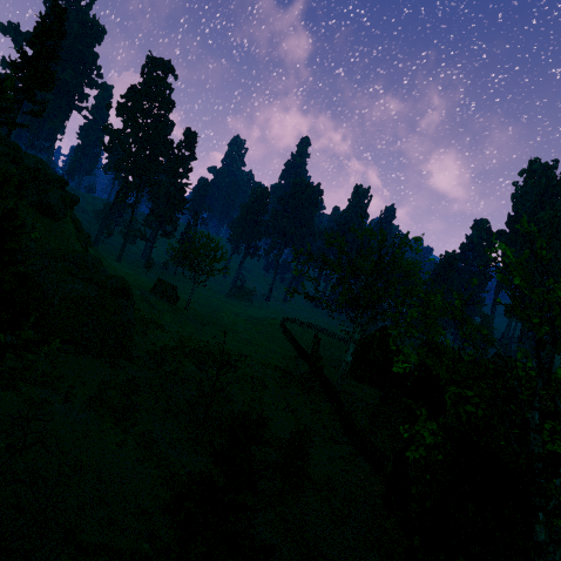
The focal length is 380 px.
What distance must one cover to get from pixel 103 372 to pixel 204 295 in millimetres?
55402

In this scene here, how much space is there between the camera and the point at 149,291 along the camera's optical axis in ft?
152

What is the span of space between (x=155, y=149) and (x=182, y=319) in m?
43.8

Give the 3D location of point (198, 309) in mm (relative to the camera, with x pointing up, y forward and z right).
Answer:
(-4480, 59708, -13319)

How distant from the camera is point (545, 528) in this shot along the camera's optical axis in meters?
11.3

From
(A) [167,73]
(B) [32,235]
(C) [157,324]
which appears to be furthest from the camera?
(A) [167,73]

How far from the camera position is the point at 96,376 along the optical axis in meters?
22.3

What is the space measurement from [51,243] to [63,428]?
77.0 feet

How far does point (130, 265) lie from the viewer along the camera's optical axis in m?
75.6

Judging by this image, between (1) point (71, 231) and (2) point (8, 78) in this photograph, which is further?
(1) point (71, 231)

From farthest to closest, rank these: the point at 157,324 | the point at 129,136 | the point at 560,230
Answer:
the point at 560,230 → the point at 129,136 → the point at 157,324

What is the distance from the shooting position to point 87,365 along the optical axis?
22899mm

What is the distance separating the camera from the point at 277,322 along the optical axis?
66354 millimetres

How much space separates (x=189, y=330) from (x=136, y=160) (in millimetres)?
41617

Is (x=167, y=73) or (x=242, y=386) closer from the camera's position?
(x=242, y=386)

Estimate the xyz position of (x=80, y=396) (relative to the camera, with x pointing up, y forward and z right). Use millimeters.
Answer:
(-5989, 19565, -10534)

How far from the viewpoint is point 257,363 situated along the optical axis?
38515 mm

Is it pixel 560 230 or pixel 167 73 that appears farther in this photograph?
pixel 560 230

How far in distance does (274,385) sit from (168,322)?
13.6m

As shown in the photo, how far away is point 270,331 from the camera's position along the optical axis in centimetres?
5970

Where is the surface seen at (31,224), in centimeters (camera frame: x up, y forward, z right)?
(496, 3193, -2239)

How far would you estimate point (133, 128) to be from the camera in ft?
234

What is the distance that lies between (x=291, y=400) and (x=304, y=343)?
3318cm
